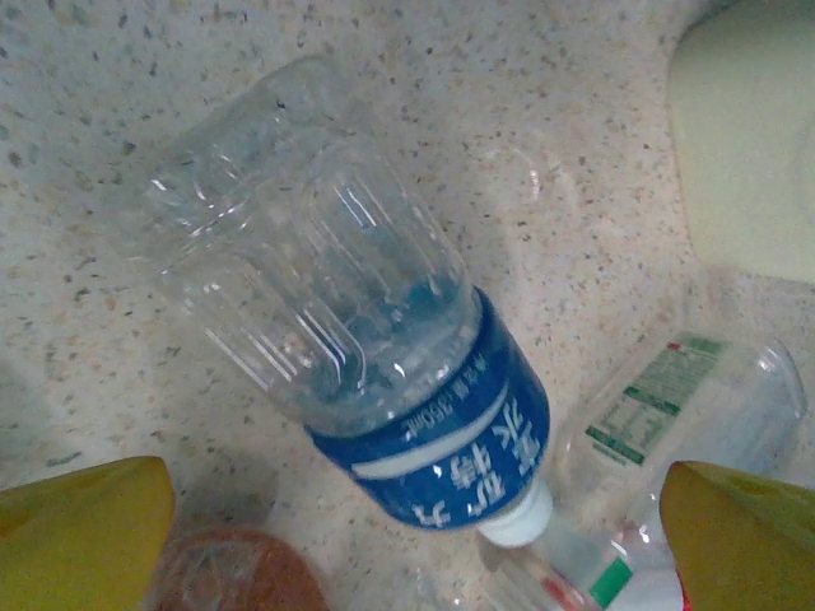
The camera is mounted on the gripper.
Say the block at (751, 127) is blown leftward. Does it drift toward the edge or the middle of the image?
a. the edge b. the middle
b. the middle
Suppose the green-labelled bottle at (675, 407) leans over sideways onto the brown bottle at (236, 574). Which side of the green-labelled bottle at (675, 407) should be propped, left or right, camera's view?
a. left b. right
a. left
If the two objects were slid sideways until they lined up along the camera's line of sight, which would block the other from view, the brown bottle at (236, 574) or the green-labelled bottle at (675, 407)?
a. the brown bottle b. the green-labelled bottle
a. the brown bottle
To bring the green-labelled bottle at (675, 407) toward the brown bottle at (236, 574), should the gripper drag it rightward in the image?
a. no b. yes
a. no
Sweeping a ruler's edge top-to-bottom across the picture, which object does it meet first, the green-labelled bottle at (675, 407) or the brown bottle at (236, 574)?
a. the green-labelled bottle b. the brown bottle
a. the green-labelled bottle
